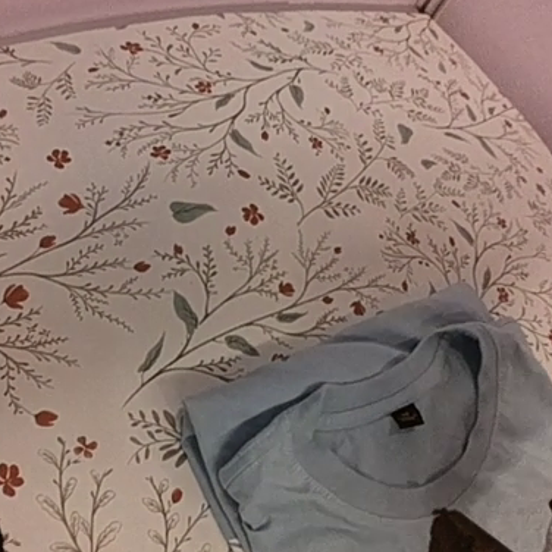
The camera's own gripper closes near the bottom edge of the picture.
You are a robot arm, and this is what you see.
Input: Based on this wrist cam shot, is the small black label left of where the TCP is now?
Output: nope
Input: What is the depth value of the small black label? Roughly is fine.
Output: 28 cm
